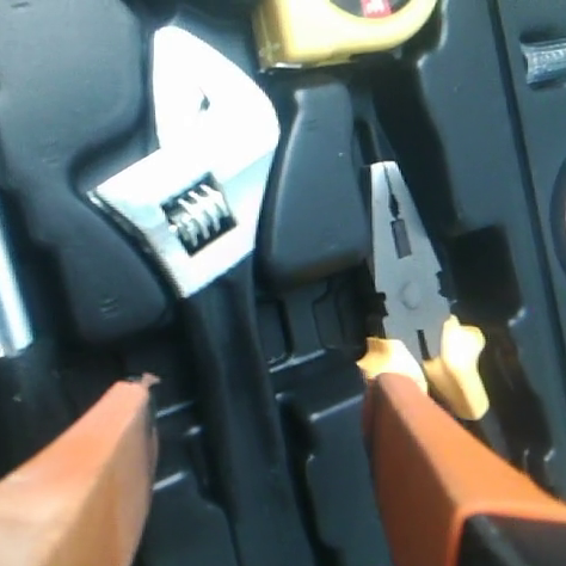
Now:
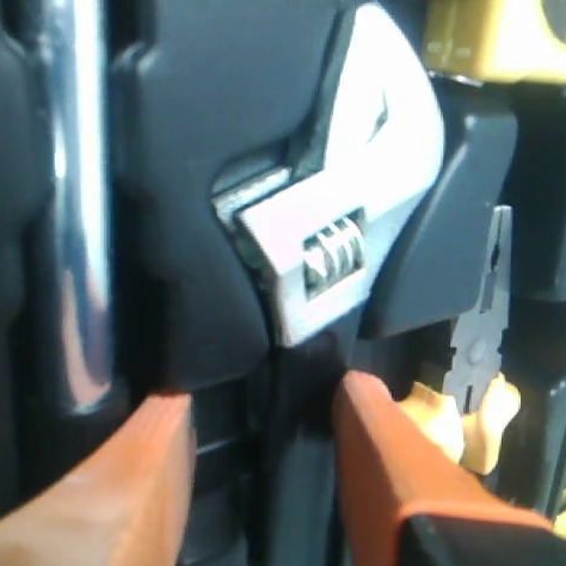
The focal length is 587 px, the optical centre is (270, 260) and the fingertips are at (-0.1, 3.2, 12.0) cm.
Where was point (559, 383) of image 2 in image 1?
[517, 313]
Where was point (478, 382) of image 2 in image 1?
[428, 326]
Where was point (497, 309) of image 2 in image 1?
[420, 254]
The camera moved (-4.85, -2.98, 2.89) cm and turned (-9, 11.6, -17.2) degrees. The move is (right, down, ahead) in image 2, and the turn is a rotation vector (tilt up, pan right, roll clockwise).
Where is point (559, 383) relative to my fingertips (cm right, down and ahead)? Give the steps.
In image 1: (517, 313)
Lens distortion: small
Corrected for the turn = (517, 313) rotated by (9, -11.6, 17.2) degrees = (375, 270)
Disparity in x = 375 - 559 = -184 px
Pixels from centre = 375 - 270 = 105 px
Depth = (focal length × move right - pixels from centre × move ahead) / disparity = (587 × (-4.85) - 105 × 2.89) / (-184) = (-2846.95 - 303.45) / (-184) = -3150.4 / (-184) = 17.1 cm
Right of the camera = (x - centre x) × depth / focal length = (559 - 270) × 17.1 / 587 = 8.4 cm
Down from the camera = (y - centre y) × depth / focal length = (383 - 260) × 17.1 / 587 = 3.6 cm
Offset = (right, down, depth) - fingertips = (8.4, 3.6, 17.1) - (-0.1, 3.2, 12.0) = (8.5, 0.4, 5.1) cm
Between the fingers? no
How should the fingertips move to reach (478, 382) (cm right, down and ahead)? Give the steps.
In image 1: (428, 326)
Lens distortion: small
Corrected for the turn = (428, 326) rotated by (9, -11.6, 17.2) degrees = (294, 259)
Disparity in x = 294 - 478 = -184 px
Pixels from centre = 294 - 270 = 24 px
Depth = (focal length × move right - pixels from centre × move ahead) / disparity = (587 × (-4.85) - 24 × 2.89) / (-184) = (-2846.95 - 69.36) / (-184) = -2916.31 / (-184) = 15.8 cm
Right of the camera = (x - centre x) × depth / focal length = (478 - 270) × 15.8 / 587 = 5.6 cm
Down from the camera = (y - centre y) × depth / focal length = (382 - 260) × 15.8 / 587 = 3.3 cm
Offset = (right, down, depth) - fingertips = (5.6, 3.3, 15.8) - (-0.1, 3.2, 12.0) = (5.7, 0.1, 3.8) cm
Between the fingers? no
